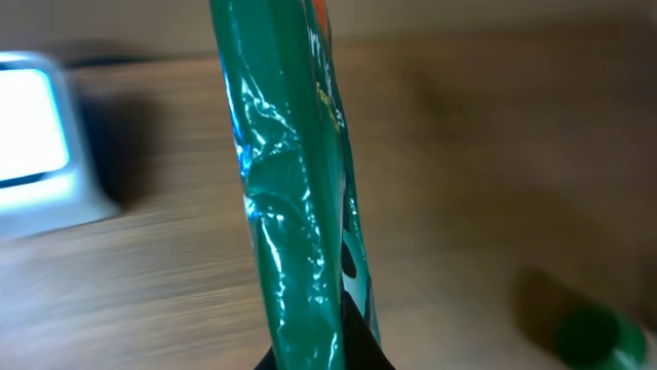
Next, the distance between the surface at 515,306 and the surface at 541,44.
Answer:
around 32.5 centimetres
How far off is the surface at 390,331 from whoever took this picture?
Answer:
around 30.9 centimetres
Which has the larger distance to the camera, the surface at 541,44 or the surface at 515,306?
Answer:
the surface at 541,44
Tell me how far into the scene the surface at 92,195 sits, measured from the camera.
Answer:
around 26.0 centimetres
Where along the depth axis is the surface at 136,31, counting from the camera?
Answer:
around 29.8 centimetres
